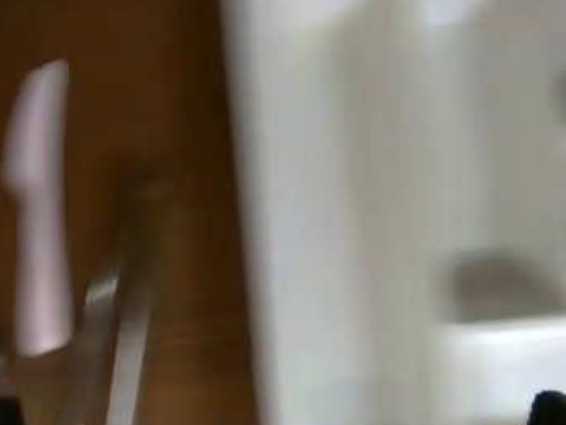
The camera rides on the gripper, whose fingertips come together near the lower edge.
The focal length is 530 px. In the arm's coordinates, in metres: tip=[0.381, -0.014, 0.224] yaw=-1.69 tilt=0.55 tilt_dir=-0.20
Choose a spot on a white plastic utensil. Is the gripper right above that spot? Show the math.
White plastic utensil: pixel (33, 154)
Spot straight below the gripper: (260, 333)
Offset right in the picture ≈ -0.141 m
Offset up in the picture ≈ 0.103 m
Picture right, in the arm's axes = (cos(yaw), sin(yaw)) = (cos(-1.69), sin(-1.69)) = (-0.119, -0.993)
Picture up, in the arm's axes = (-sin(yaw), cos(yaw)) = (0.993, -0.119)
Move = offset right * picture right + offset up * picture up = -0.141 * (-0.119, -0.993) + 0.103 * (0.993, -0.119) = (0.119, 0.128) m
Goal = tip + move = (0.381, -0.014) + (0.119, 0.128) = (0.500, 0.114) m
Distance to move = sqrt(0.119^2 + 0.128^2) = 0.175 m
Lined up (within 0.02 m)? 0.175 >= 0.02, so no
